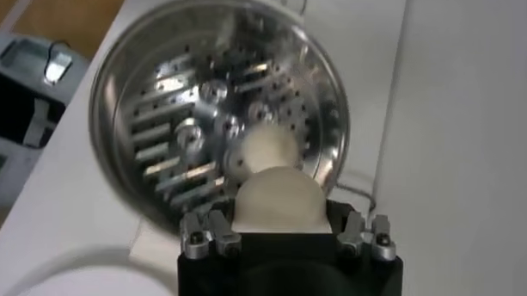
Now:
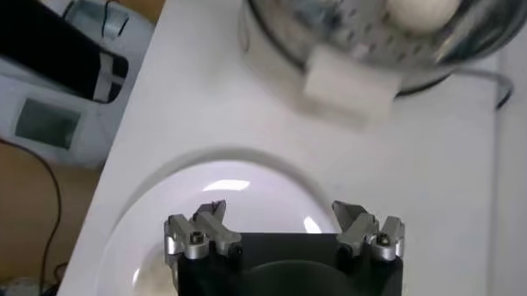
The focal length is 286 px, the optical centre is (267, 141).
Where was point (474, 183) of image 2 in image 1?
hidden
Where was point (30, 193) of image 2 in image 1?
out of view
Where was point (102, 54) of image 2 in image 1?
[37, 100]
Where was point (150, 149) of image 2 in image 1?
[33, 246]
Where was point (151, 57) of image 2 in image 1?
[49, 154]
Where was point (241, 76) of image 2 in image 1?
hidden
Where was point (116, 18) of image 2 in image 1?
[60, 60]
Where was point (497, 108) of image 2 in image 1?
[369, 212]
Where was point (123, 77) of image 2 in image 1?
[56, 123]
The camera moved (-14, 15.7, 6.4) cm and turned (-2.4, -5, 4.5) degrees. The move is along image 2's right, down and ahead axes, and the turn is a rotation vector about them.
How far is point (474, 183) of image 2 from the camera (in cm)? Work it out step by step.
In image 1: hidden, so can't triangulate
Estimated depth ≈ 46.1 cm
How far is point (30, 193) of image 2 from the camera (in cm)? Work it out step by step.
In image 1: out of view, so can't triangulate
Estimated depth ≈ 104.3 cm
